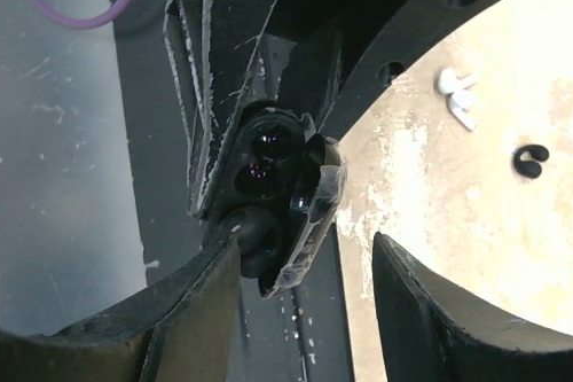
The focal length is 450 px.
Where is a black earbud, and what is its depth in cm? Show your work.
Pixel: (527, 169)
Edge pixels: (522, 175), (537, 145)
Size in the image = √((537 - 522)² + (175 - 145)²) = 34 px
Actual size ≈ 2.5 cm
Distance = focal length · actual size / size in the image = 450 · 2.5 / 34 = 33.1 cm
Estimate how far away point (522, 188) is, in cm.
34.7
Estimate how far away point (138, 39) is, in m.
0.337
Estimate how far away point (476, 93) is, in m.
0.344
